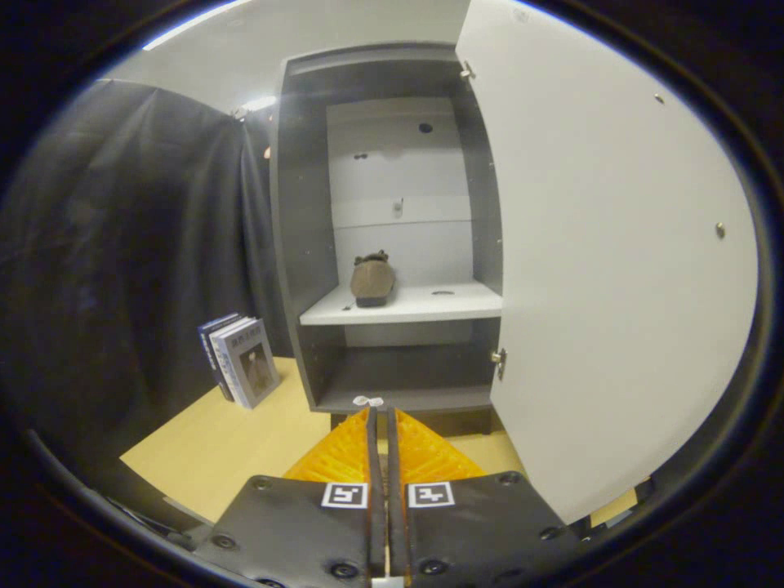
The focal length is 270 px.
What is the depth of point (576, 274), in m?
0.202
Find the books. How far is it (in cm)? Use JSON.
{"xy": [240, 359], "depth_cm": 59.2}
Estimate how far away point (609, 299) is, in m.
0.156
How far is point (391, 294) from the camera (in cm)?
54.3
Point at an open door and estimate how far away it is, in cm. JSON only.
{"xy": [606, 269], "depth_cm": 15.7}
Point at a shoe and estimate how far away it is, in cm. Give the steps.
Location: (372, 279)
Opposite edges: (350, 287), (396, 274)
Size in pixels = sqrt((396 - 350)^2 + (287 - 274)^2) = 48 px
Real size ≈ 8.1 cm
Distance from the camera = focal length * real size / size in pixels = 270 * 8.1 / 48 = 45.6 cm
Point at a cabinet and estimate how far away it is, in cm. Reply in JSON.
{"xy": [300, 245], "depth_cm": 43.9}
